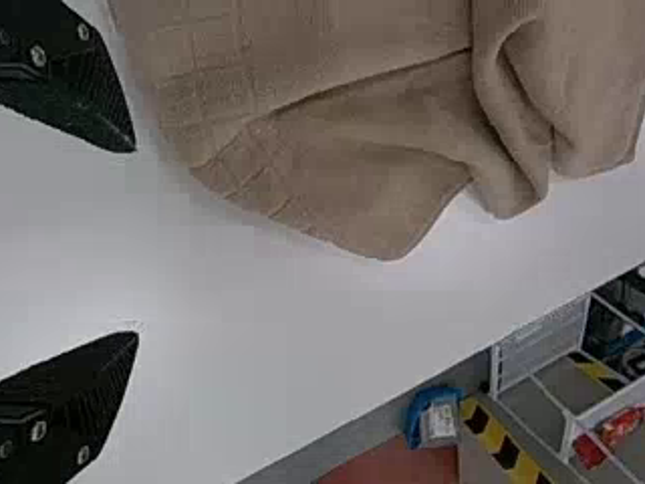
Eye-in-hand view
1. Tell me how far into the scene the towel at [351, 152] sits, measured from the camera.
Roughly 0.336m
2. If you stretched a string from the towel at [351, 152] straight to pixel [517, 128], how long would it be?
Roughly 0.136m
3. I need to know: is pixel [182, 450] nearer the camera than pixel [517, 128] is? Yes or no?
No
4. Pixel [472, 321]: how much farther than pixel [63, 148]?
Roughly 0.259m
